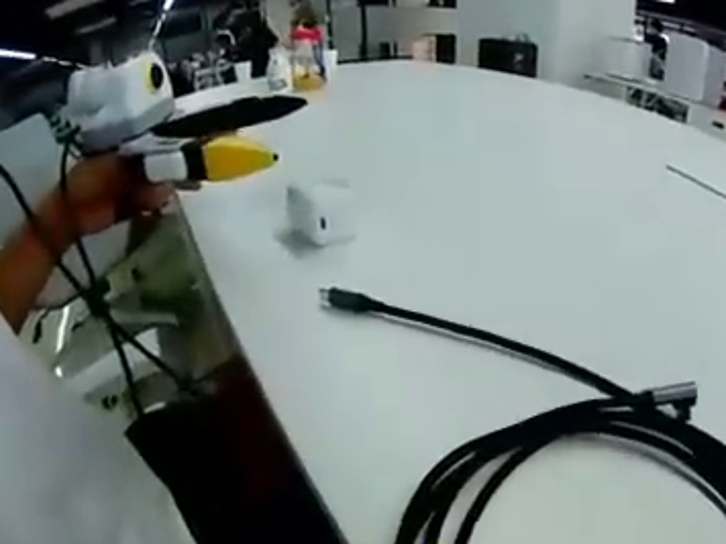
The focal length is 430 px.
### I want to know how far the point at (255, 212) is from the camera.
35.5 centimetres

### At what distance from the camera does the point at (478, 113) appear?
71.0 centimetres

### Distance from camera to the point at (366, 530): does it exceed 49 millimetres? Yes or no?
yes

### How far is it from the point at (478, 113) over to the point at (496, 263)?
54.6 centimetres

